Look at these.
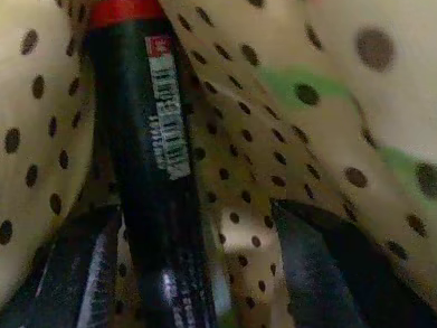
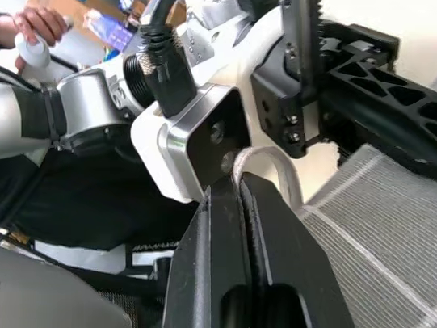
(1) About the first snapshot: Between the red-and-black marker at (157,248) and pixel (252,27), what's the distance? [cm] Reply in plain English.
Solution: Straight line: 5.5 centimeters.
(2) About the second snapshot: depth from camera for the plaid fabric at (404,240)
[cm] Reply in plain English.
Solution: It's 8.9 centimeters away.
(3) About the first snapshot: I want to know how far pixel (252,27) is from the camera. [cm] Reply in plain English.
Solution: I'd estimate 7.2 centimeters.
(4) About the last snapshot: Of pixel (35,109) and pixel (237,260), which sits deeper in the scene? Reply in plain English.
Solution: Probably pixel (35,109).
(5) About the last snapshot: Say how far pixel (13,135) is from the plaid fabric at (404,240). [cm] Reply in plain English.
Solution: That's roughly 27.6 centimeters.
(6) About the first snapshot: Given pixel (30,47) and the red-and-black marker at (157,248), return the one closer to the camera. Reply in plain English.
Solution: Pixel (30,47) is nearer the lens.
